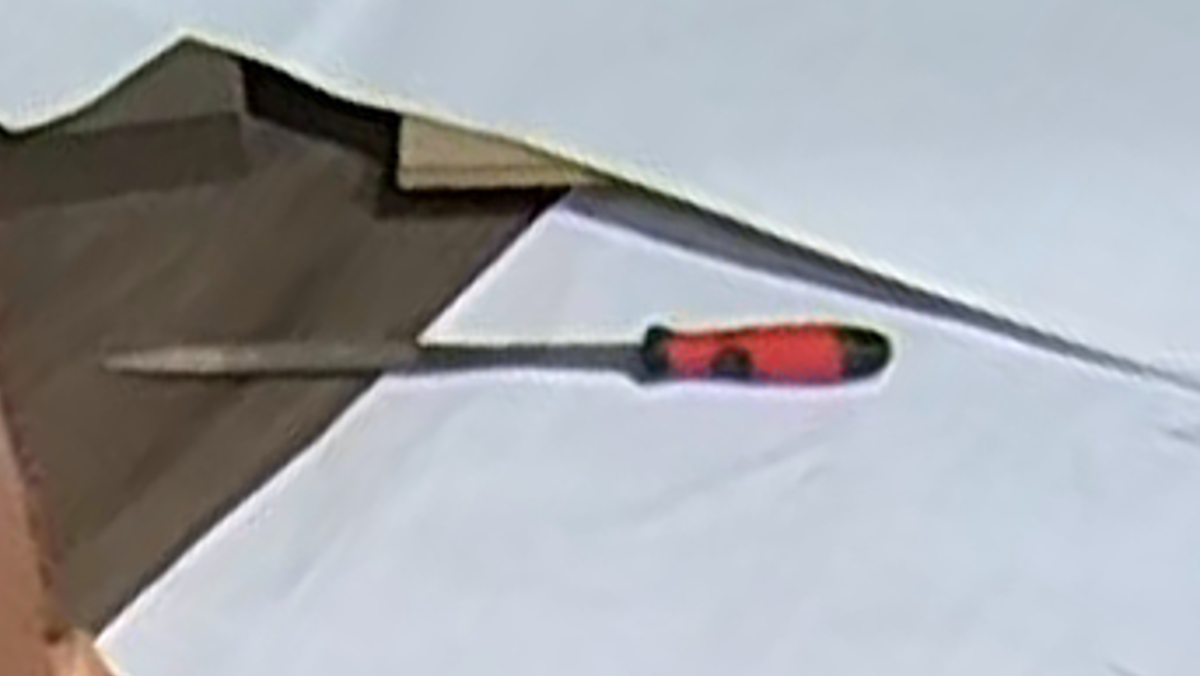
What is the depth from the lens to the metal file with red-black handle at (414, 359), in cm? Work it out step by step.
Edge pixels: (110, 359), (892, 354)
Actual size across the line of sight: about 19.8 cm
Size in pixels = sqrt((892 - 110)^2 + (359 - 354)^2) = 782 px
Focal length: about 2730 px
Depth = focal length * actual size / size in pixels = 2730 * 19.8 / 782 = 69.1 cm
